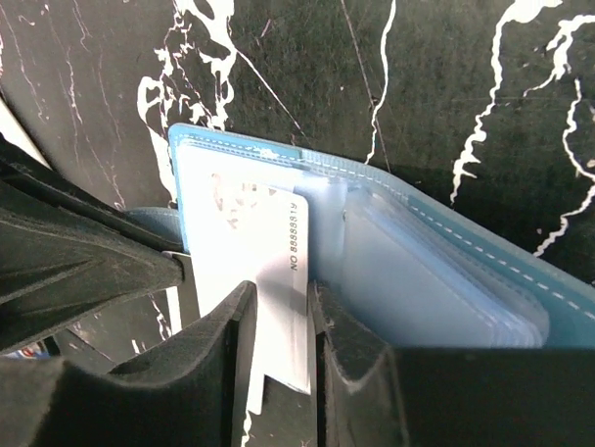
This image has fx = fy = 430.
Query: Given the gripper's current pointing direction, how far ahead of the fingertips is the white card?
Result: 1.8 cm
